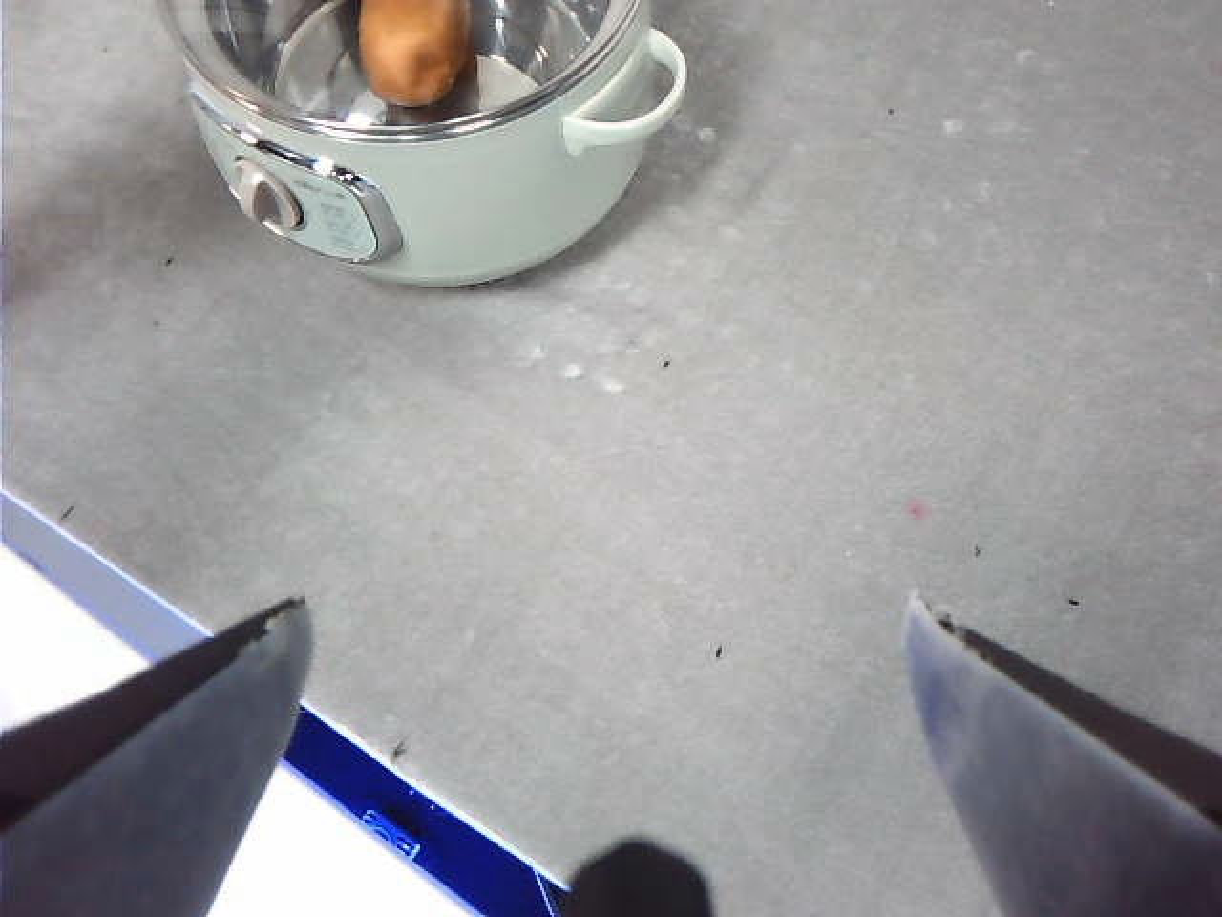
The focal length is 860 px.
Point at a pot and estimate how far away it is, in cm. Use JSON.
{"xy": [480, 193], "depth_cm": 42.2}
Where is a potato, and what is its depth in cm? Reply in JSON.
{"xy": [415, 50], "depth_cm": 44.2}
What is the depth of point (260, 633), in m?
0.111
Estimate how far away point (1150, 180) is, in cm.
54.9
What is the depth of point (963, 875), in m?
0.400
